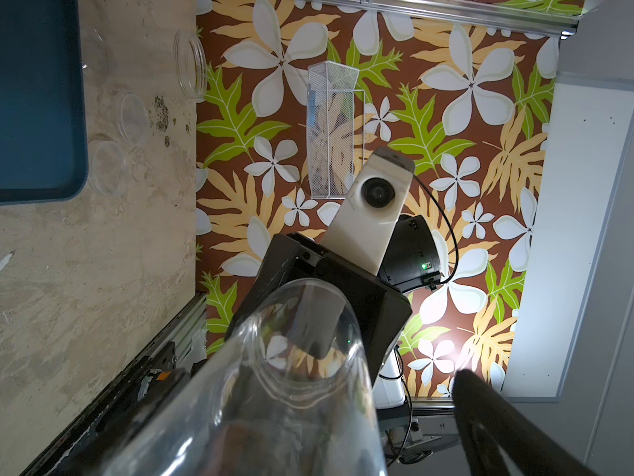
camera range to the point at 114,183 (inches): 14
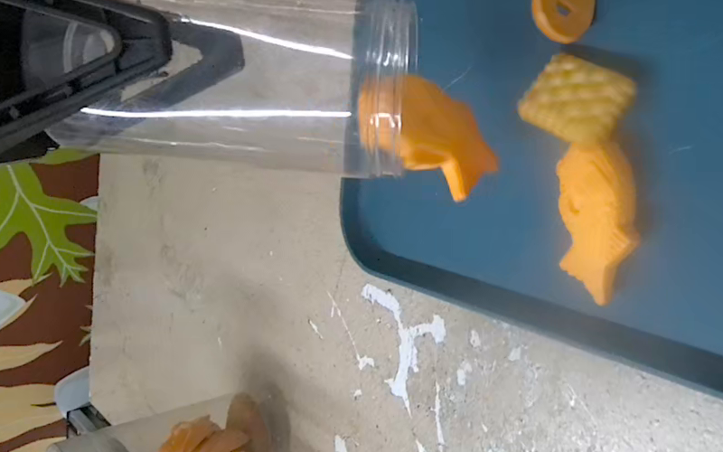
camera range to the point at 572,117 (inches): 9
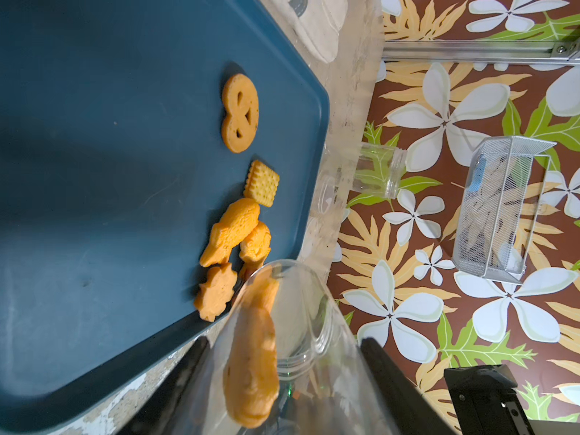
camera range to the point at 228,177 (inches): 7
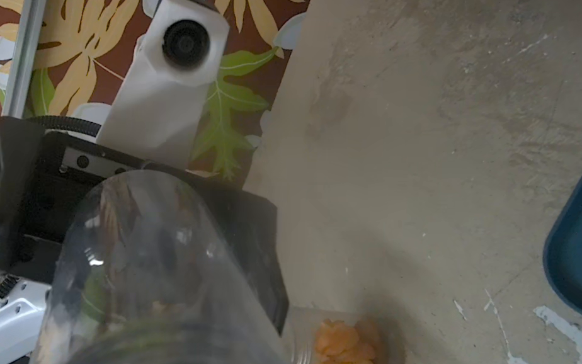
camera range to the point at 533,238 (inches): 15
